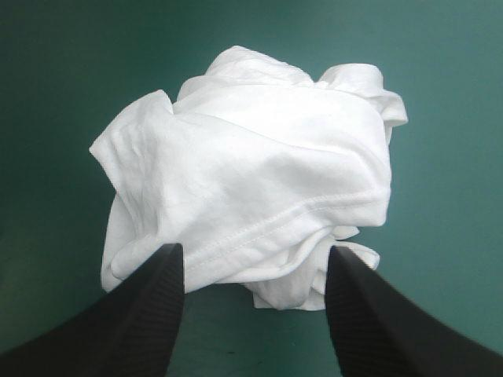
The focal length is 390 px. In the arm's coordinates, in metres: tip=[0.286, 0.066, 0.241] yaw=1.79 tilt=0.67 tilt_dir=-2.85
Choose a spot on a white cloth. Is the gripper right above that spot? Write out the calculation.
White cloth: at (262, 168)
Going straight down, the gripper lands at: (261, 281)
Offset right in the image ≈ 0.002 m
Offset up in the image ≈ 0.054 m
Image right, in the arm's axes = (cos(yaw), sin(yaw)) = (cos(1.79), sin(1.79)) = (-0.217, 0.976)
Image up, in the arm's axes = (-sin(yaw), cos(yaw)) = (-0.976, -0.217)
Move = offset right * image right + offset up * image up = 0.002 * (-0.217, 0.976) + 0.054 * (-0.976, -0.217) = (-0.053, -0.010) m
Target = tip + move = (0.286, 0.066) + (-0.053, -0.010) = (0.233, 0.056) m
Distance to move = sqrt((-0.053)^2 + (-0.010)^2) = 0.054 m
Lined up (within 0.02 m)? 0.054 >= 0.02, so no
